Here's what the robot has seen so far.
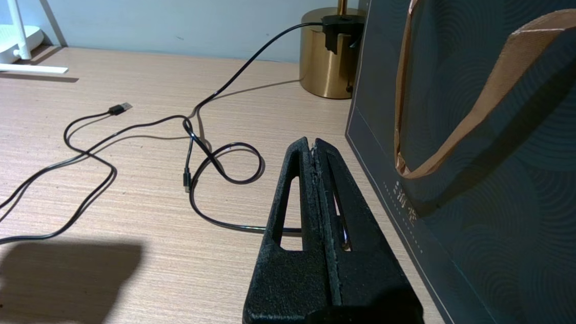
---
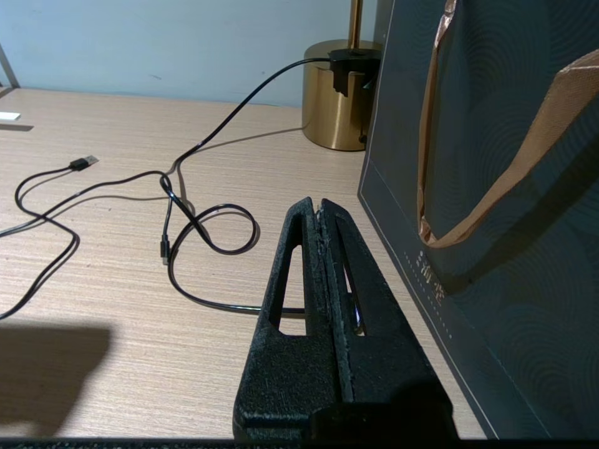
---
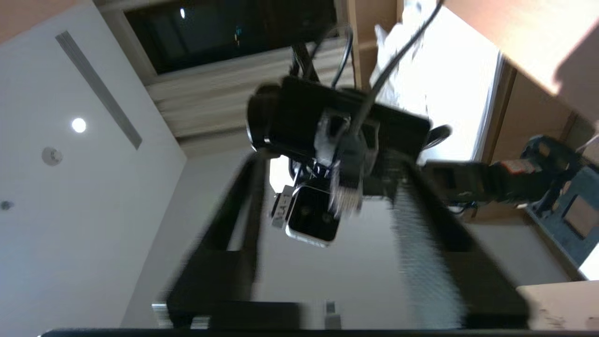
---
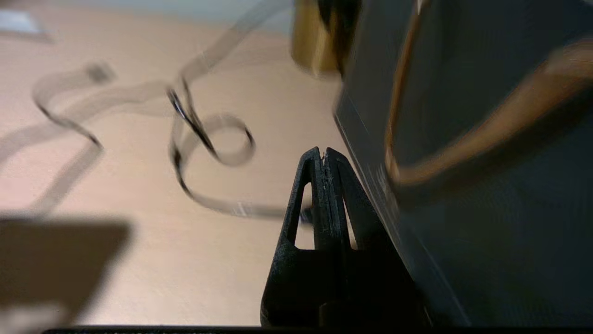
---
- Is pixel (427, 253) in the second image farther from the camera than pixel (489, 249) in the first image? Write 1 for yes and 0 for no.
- 1
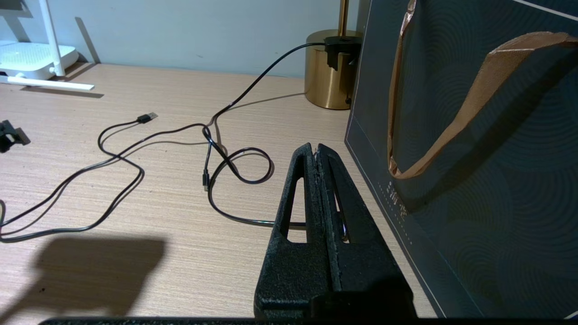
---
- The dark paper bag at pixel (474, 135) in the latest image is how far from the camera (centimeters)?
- 20.6 cm
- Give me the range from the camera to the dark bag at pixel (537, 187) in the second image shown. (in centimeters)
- 21.1 cm
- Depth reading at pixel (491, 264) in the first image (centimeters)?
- 22.6 cm
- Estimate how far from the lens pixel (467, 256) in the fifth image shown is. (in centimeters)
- 23.1 cm
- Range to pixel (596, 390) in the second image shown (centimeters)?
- 19.4 cm
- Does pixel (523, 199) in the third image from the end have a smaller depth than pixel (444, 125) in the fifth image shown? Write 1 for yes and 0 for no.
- 0
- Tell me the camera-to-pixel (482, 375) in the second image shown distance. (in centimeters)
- 28.2 cm
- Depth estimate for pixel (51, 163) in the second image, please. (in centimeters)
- 50.1 cm
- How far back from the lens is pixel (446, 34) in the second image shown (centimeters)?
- 24.7 cm
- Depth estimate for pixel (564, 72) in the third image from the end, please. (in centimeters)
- 46.9 cm
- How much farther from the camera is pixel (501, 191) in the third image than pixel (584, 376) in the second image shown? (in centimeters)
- 38.1 cm
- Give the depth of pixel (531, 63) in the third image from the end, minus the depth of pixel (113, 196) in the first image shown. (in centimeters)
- 15.8 cm
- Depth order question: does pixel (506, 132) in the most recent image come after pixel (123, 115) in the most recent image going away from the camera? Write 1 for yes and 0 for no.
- 0
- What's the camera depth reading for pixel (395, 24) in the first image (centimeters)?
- 29.8 cm
